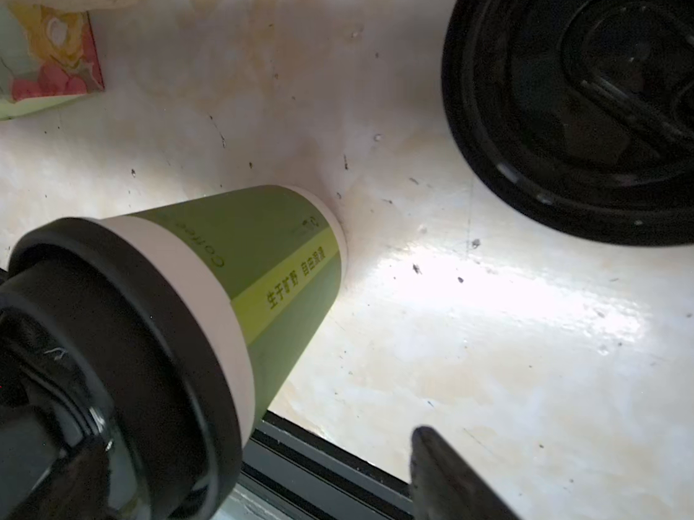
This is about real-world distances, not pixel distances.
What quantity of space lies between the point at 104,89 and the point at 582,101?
0.782ft

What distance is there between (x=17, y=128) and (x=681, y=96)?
1.209 ft

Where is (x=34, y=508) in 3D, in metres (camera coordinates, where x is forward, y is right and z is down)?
(0.066, -0.054, 0.040)

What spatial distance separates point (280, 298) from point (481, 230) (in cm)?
8.7

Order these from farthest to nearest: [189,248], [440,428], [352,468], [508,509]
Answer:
[352,468] → [440,428] → [189,248] → [508,509]

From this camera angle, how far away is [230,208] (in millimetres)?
143

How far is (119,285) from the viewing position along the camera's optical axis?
9.2 centimetres

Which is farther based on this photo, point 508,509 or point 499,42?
point 499,42

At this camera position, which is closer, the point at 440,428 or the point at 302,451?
the point at 440,428

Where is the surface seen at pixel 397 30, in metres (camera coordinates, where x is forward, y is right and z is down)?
(0.161, 0.018, -0.083)

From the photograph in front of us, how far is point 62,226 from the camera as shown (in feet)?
0.320

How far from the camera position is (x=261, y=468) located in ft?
0.886

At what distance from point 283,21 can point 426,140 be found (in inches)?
3.09

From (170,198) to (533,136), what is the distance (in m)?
0.185

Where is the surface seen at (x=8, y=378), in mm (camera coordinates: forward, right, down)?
(103, -95, 32)

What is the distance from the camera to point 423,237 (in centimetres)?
18.5

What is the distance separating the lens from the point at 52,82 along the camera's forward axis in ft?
0.640

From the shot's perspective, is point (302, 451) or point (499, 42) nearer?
point (499, 42)

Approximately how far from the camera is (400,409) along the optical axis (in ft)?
0.713

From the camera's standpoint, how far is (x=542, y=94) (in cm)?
13.8

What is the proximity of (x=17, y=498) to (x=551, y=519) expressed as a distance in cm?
20.3

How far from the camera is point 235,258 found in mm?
122

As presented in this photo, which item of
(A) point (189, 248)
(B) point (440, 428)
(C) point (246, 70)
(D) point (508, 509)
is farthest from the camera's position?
(B) point (440, 428)
